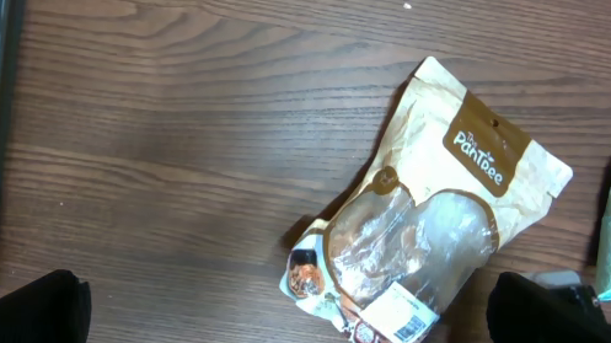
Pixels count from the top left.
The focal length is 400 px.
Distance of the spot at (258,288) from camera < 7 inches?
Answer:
No.
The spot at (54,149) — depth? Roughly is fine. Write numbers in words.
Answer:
Twelve inches.
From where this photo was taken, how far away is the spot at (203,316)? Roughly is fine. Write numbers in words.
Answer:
Thirteen inches.
